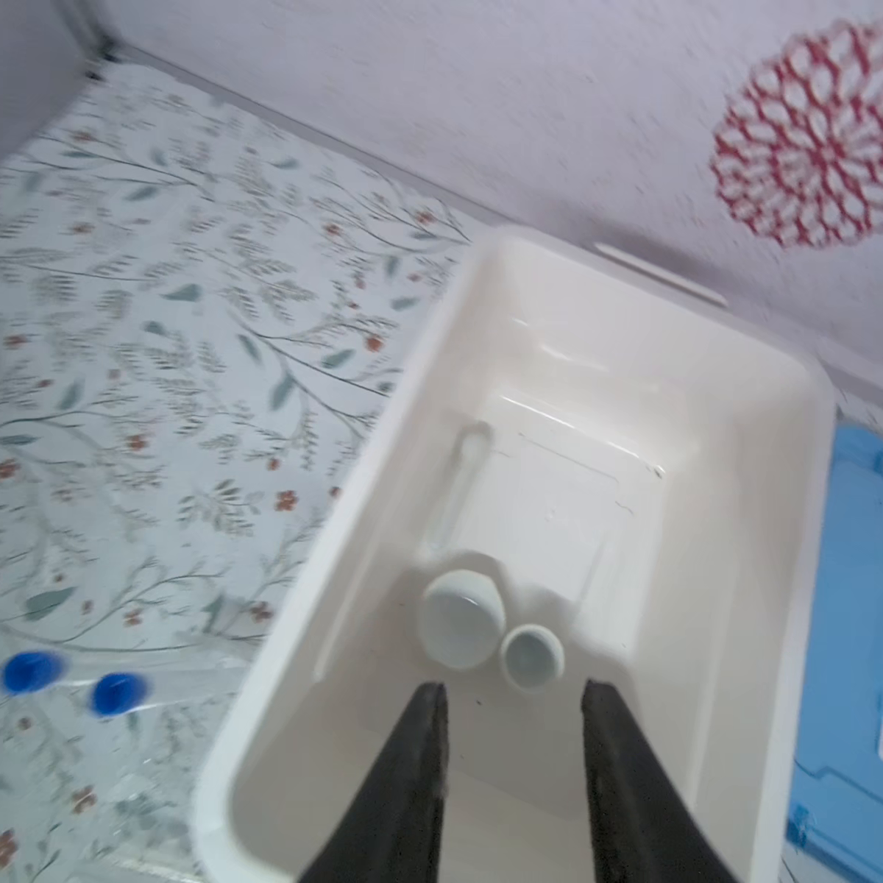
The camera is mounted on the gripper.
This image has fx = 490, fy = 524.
The small white cup at pixel (459, 611) appears at a camera distance of 372 mm.
The TCP must translate sideways to align with the small white cup at pixel (459, 611), by 39 mm left.
The fingertips would come level with the white tub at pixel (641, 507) after a forward move of 297 mm.
